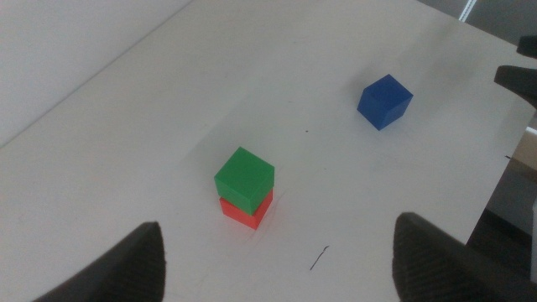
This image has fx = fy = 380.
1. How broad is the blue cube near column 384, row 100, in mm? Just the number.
69
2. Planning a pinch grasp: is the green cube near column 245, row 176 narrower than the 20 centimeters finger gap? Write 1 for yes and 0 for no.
1
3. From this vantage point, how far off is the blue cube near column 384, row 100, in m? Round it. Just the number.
0.55
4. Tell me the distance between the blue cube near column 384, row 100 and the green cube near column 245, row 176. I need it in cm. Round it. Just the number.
26
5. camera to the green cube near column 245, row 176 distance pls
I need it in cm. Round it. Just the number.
42
